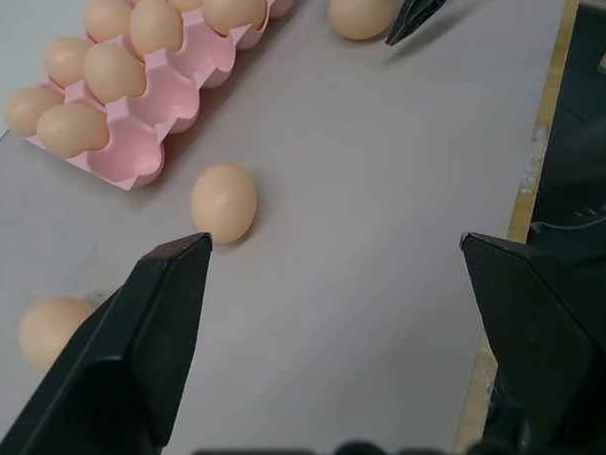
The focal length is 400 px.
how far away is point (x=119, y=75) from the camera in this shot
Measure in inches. 10.5in.
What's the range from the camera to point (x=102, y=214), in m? 0.266m.
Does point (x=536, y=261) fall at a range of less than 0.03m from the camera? No.
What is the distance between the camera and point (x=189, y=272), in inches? 3.2in.
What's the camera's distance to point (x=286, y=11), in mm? 313mm.
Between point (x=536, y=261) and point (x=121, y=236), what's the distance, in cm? 24.3cm.
